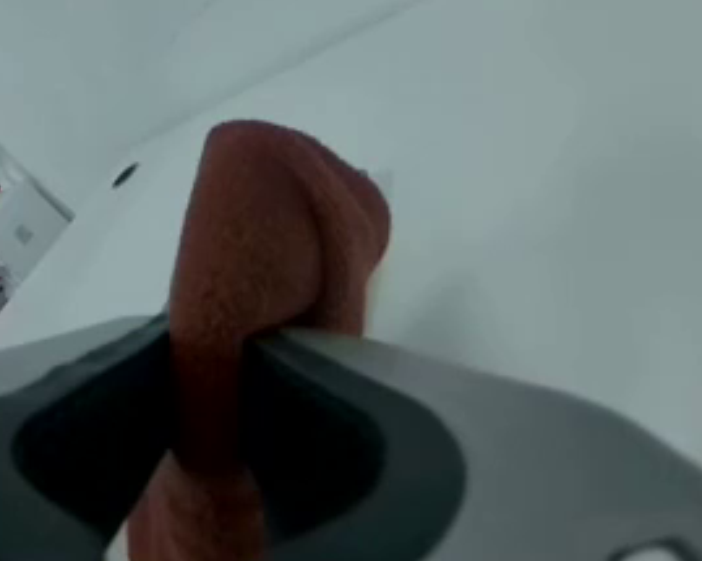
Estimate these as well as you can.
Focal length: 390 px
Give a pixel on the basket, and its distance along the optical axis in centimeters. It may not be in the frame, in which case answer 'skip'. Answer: skip
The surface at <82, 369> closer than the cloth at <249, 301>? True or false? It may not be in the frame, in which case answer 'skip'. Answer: True.
